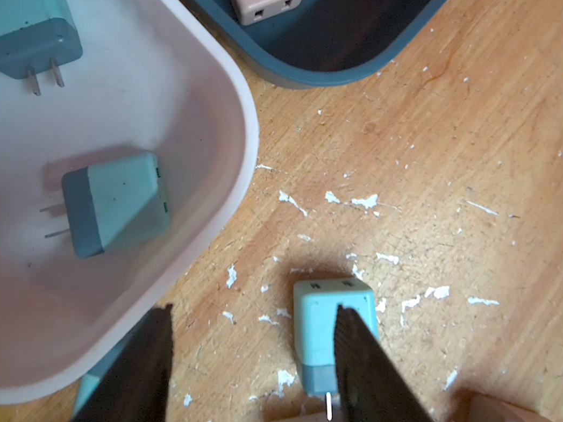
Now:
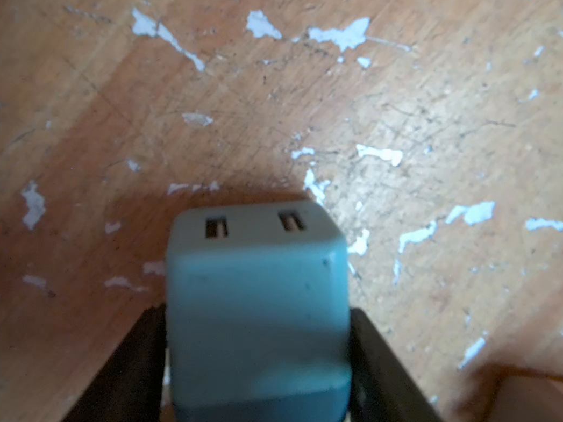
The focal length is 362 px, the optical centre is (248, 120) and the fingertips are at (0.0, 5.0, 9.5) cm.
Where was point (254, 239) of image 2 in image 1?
[332, 289]
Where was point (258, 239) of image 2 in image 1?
[334, 289]
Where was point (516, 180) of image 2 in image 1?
[458, 275]
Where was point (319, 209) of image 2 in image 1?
[360, 282]
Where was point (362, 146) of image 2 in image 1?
[379, 253]
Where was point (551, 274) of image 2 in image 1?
[488, 332]
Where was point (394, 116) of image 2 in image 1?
[392, 239]
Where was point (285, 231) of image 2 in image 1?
[345, 286]
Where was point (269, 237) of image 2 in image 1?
[338, 289]
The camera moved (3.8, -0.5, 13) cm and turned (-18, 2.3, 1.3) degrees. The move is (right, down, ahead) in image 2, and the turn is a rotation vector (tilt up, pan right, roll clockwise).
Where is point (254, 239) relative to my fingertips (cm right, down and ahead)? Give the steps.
In image 1: (332, 289)
Lens distortion: small, but non-square pixels can throw off triangulation
Estimated depth ≈ 7.7 cm
Right of the camera = (x - centre x) * depth / focal length = (254 - 248) * 7.7 / 362 = 0.1 cm
Down from the camera = (y - centre y) * depth / focal length = (239 - 120) * 7.7 / 362 = 2.5 cm
From the fingertips = (right, down, depth) - fingertips = (0.1, 2.5, 7.7) - (0.0, 5.0, 9.5) = (0.1, -2.5, -1.8) cm
Between the fingers? no
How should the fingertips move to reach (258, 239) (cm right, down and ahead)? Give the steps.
In image 1: (334, 289)
Lens distortion: small, but non-square pixels can throw off triangulation
Estimated depth ≈ 7.7 cm
Right of the camera = (x - centre x) * depth / focal length = (258 - 248) * 7.7 / 362 = 0.2 cm
Down from the camera = (y - centre y) * depth / focal length = (239 - 120) * 7.7 / 362 = 2.5 cm
From the fingertips = (right, down, depth) - fingertips = (0.2, 2.5, 7.7) - (0.0, 5.0, 9.5) = (0.2, -2.5, -1.8) cm
Between the fingers? no
